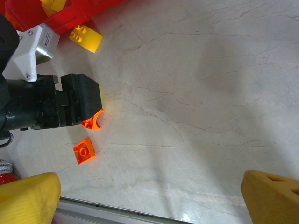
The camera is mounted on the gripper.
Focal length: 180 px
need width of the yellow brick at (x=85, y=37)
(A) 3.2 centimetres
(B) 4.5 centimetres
(A) 3.2 centimetres
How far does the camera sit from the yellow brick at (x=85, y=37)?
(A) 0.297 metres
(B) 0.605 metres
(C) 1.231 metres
(A) 0.297 metres
